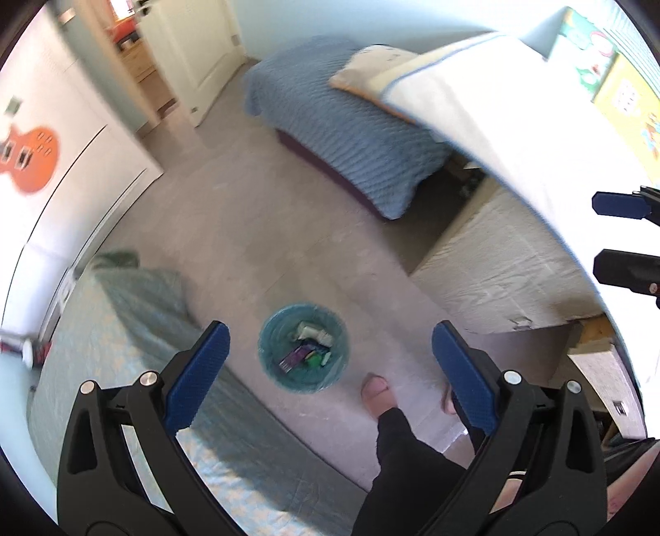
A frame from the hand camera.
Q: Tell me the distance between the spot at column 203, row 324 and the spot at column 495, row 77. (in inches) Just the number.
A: 45.4
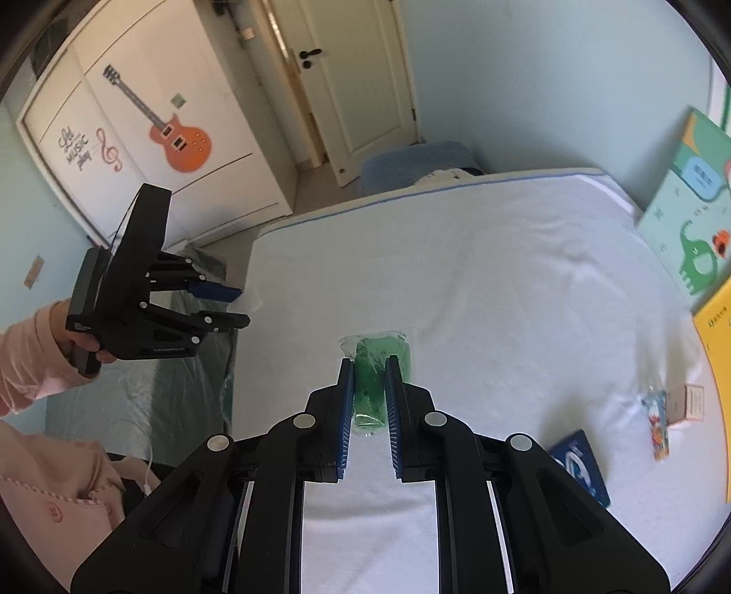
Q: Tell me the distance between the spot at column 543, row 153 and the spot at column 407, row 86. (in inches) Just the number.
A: 57.9
